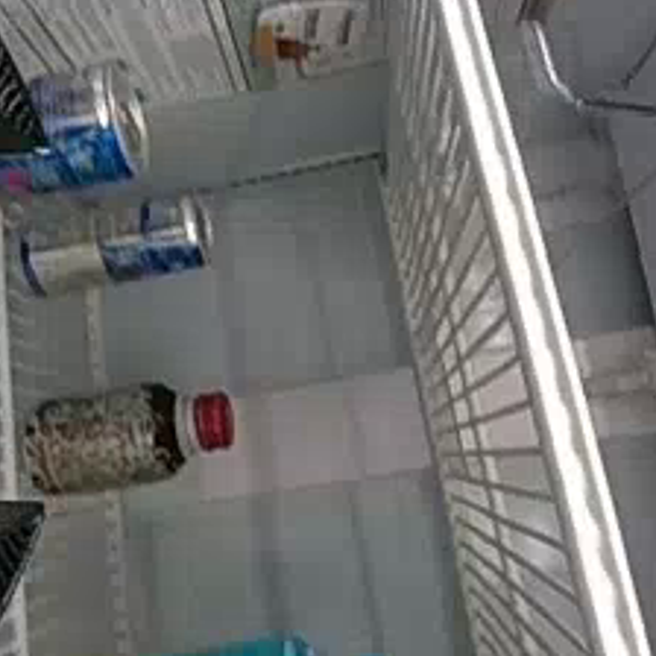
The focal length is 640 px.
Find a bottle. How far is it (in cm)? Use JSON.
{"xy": [118, 437], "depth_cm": 39.0}
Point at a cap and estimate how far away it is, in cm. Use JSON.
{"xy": [212, 405], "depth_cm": 40.1}
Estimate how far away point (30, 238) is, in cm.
43.4
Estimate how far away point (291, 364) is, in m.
0.566
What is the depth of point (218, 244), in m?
0.594
